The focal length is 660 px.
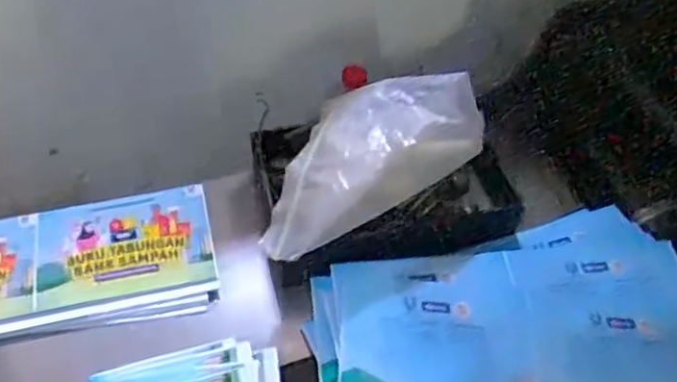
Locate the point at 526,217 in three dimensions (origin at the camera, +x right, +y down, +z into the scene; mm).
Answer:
(186, 26, 658)

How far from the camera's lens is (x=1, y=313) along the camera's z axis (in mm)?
554

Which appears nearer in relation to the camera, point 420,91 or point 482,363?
point 482,363

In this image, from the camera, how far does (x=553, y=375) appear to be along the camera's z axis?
531 millimetres

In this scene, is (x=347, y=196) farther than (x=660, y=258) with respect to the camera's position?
No

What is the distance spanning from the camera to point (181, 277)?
23.10 inches

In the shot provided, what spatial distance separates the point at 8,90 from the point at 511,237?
61.4 cm

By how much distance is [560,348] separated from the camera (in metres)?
0.54

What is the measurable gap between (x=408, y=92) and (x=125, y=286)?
1.003 feet

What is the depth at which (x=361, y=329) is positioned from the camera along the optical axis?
542 millimetres

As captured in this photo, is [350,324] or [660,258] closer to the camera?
[350,324]

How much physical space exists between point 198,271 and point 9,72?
1.311 feet

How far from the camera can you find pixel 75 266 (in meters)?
0.58

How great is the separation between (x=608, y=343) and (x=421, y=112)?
0.24 metres

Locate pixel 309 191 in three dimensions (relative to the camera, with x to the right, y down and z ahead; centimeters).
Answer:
(-2.5, 0.1, 55.7)

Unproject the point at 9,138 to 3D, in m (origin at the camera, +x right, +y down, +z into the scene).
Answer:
(-0.413, -0.066, 0.809)

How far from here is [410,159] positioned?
0.56m

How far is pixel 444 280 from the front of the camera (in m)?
0.58

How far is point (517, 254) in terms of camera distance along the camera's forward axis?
24.34 inches

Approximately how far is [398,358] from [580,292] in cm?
17.4

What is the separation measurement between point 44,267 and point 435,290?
343mm
